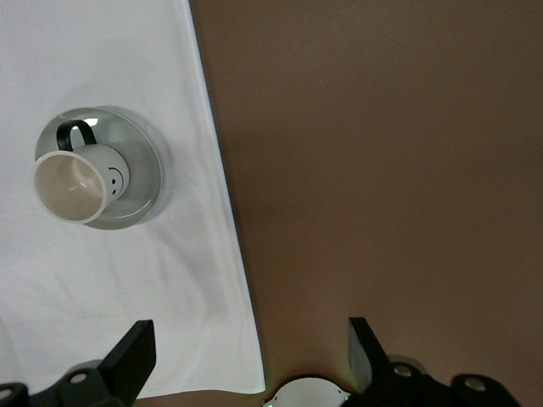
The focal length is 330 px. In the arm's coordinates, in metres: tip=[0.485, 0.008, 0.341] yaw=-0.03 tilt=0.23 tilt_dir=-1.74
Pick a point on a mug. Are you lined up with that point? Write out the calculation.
Mug: at (78, 181)
Going straight down, the gripper lands at: (270, 168)
Gap right in the image ~ -0.291 m
Gap up in the image ~ -0.019 m
Image right, in the arm's axes = (cos(yaw), sin(yaw)) = (cos(-0.03), sin(-0.03)) = (1.000, -0.030)
Image up, in the arm's axes = (-sin(yaw), cos(yaw)) = (0.030, 1.000)
Move = gap right * image right + gap up * image up = -0.291 * (1.000, -0.030) + (-0.019) * (0.030, 1.000) = (-0.292, -0.010) m
New position = tip + move = (0.485, 0.008) + (-0.292, -0.010) = (0.193, -0.002) m
Distance to move = sqrt((-0.292)**2 + (-0.010)**2) = 0.292 m
Lined up (within 0.02 m)? 0.292 >= 0.02, so no
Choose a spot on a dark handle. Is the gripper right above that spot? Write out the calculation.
Dark handle: at (64, 129)
Going straight down, the gripper lands at: (270, 168)
Gap right in the image ~ -0.253 m
Gap up in the image ~ 0.066 m
Image right, in the arm's axes = (cos(yaw), sin(yaw)) = (cos(-0.03), sin(-0.03)) = (1.000, -0.030)
Image up, in the arm's axes = (-sin(yaw), cos(yaw)) = (0.030, 1.000)
Move = gap right * image right + gap up * image up = -0.253 * (1.000, -0.030) + 0.066 * (0.030, 1.000) = (-0.251, 0.074) m
New position = tip + move = (0.485, 0.008) + (-0.251, 0.074) = (0.234, 0.082) m
Distance to move = sqrt((-0.251)**2 + 0.074**2) = 0.262 m
Lined up (within 0.02 m)? 0.262 >= 0.02, so no
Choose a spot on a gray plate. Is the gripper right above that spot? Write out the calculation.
Gray plate: at (114, 131)
Going straight down, the gripper lands at: (270, 168)
Gap right in the image ~ -0.221 m
Gap up in the image ~ 0.056 m
Image right, in the arm's axes = (cos(yaw), sin(yaw)) = (cos(-0.03), sin(-0.03)) = (1.000, -0.030)
Image up, in the arm's axes = (-sin(yaw), cos(yaw)) = (0.030, 1.000)
Move = gap right * image right + gap up * image up = -0.221 * (1.000, -0.030) + 0.056 * (0.030, 1.000) = (-0.219, 0.063) m
New position = tip + move = (0.485, 0.008) + (-0.219, 0.063) = (0.266, 0.071) m
Distance to move = sqrt((-0.219)**2 + 0.063**2) = 0.228 m
Lined up (within 0.02 m)? 0.228 >= 0.02, so no
